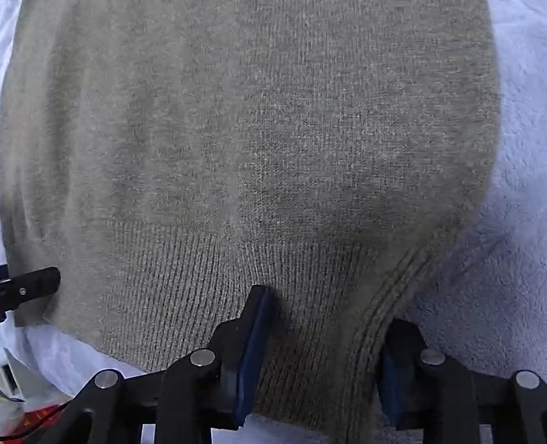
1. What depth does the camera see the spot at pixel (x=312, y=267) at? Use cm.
8.5 centimeters
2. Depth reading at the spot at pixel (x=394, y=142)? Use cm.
7.6 centimeters
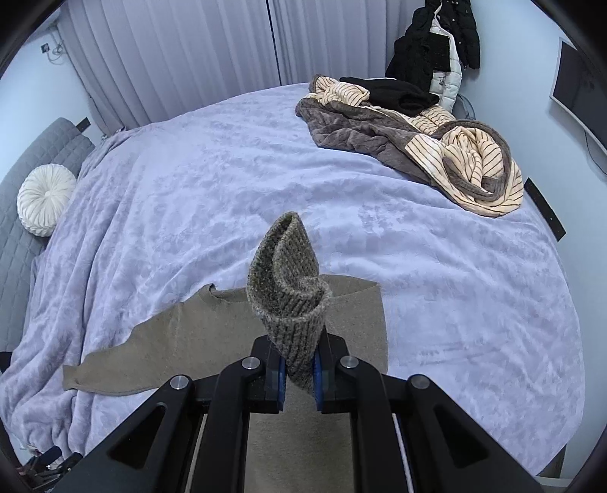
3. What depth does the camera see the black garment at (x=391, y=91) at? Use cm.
64.6 centimeters
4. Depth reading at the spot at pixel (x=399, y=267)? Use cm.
40.9 centimeters
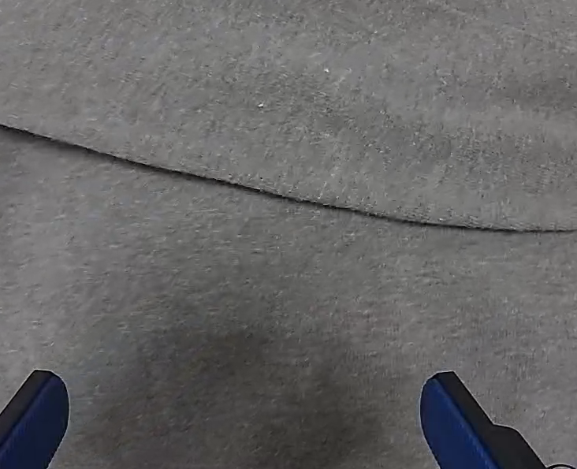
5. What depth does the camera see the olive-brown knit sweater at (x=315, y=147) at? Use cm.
20.8 centimeters
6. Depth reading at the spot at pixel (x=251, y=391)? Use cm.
18.6 centimeters
